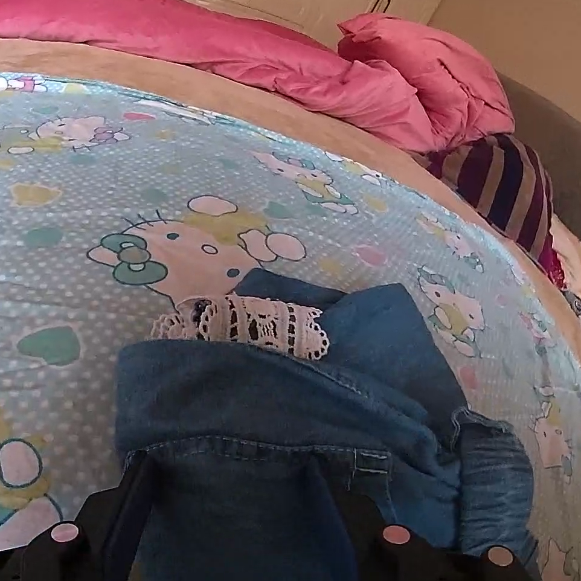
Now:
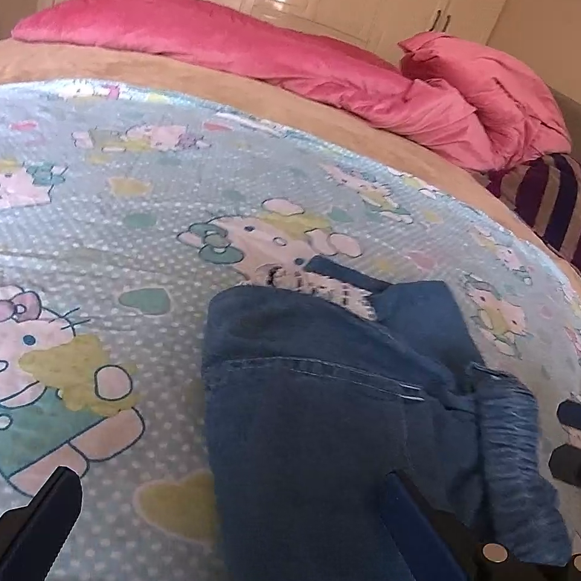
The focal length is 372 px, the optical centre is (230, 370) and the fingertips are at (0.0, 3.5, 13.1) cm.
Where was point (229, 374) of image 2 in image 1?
[149, 461]
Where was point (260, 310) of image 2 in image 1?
[178, 377]
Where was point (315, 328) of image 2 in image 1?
[250, 391]
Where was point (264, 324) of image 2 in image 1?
[184, 397]
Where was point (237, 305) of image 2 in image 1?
[149, 371]
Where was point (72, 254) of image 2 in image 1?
out of view
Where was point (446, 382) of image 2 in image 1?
[426, 444]
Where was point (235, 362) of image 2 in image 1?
[154, 447]
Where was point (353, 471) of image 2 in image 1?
[312, 566]
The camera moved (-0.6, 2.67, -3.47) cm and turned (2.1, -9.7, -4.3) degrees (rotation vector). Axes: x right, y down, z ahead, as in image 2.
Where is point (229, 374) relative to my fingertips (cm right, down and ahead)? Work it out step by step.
Same point in image 1: (149, 461)
Lens distortion: small
With the camera's turn undone = (149, 461) rotated by (-2.1, 9.7, 4.3) degrees = (206, 469)
Disparity in y = 469 - 374 = 95 px
Pixels from centre = 469 - 370 = 99 px
Depth = (focal length · move down - pixels from centre · move ahead) / disparity = (372 · 2.67 - 99 · (-3.47)) / 95 = (993.24 - (-343.53)) / 95 = 1336.77 / 95 = 14.1 cm
Right of the camera = (x - centre x) · depth / focal length = (229 - 230) · 14.1 / 372 = 0.0 cm
Down from the camera = (y - centre y) · depth / focal length = (374 - 370) · 14.1 / 372 = 0.2 cm
Offset = (right, down, depth) - fingertips = (0.0, 0.2, 14.1) - (0.0, 3.5, 13.1) = (0.0, -3.3, 1.0) cm
Between the fingers? no
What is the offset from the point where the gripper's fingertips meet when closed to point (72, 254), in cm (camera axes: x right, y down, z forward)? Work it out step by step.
Same point in image 1: out of view, so can't triangulate
Depth ≈ 19.6 cm
Right of the camera ≈ -9.3 cm
Down from the camera ≈ -6.8 cm
Offset = (right, down, depth) - fingertips = (-9.3, -6.8, 19.6) - (0.0, 3.5, 13.1) = (-9.3, -10.3, 6.5) cm
Between the fingers? no
